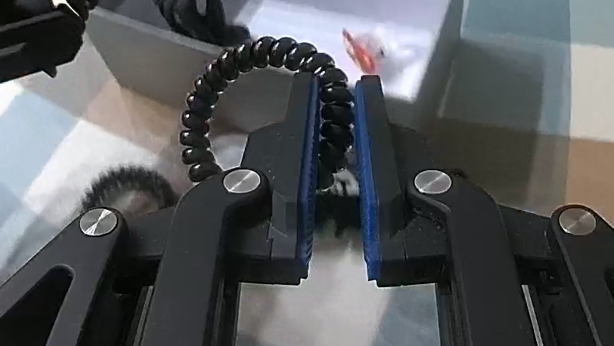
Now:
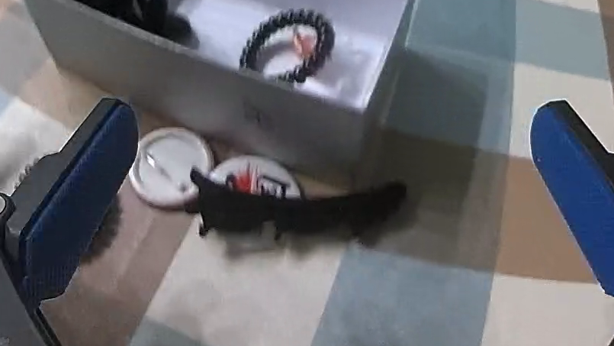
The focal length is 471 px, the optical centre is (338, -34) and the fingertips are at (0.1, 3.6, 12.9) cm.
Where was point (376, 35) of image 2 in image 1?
[427, 27]
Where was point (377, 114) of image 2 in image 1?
[435, 105]
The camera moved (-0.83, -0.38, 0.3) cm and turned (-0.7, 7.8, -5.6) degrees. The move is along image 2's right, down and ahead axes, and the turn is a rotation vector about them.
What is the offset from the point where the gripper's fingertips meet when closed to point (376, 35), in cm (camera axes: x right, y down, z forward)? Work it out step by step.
In image 1: (427, 27)
Lens distortion: too large to triangulate
Depth ≈ 25.5 cm
Right of the camera = (x − centre x) × depth / focal length = (376 − 338) × 25.5 / 471 = 2.1 cm
Down from the camera = (y − centre y) × depth / focal length = (35 − (-34)) × 25.5 / 471 = 3.7 cm
From the fingertips = (right, down, depth) − fingertips = (2.1, 3.7, 25.5) − (0.1, 3.6, 12.9) = (2.0, 0.1, 12.6) cm
Is that point where the fingertips would close? no
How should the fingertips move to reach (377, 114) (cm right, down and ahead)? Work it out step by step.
In image 1: (435, 105)
Lens distortion: too large to triangulate
Depth ≈ 20.2 cm
Right of the camera ≈ 1.8 cm
Down from the camera ≈ 6.6 cm
From the fingertips = (right, down, depth) − fingertips = (1.8, 6.6, 20.2) − (0.1, 3.6, 12.9) = (1.7, 3.0, 7.3) cm
Is that point where the fingertips would close? no
